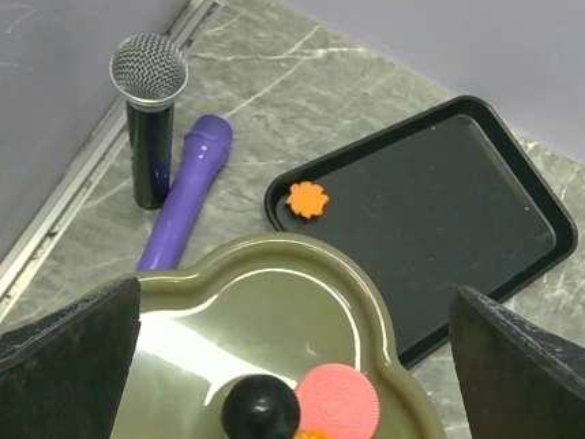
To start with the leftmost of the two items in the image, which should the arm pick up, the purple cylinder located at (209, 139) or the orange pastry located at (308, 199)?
The purple cylinder.
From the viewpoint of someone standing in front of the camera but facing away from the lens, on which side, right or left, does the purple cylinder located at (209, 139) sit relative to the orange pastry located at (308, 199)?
Left.
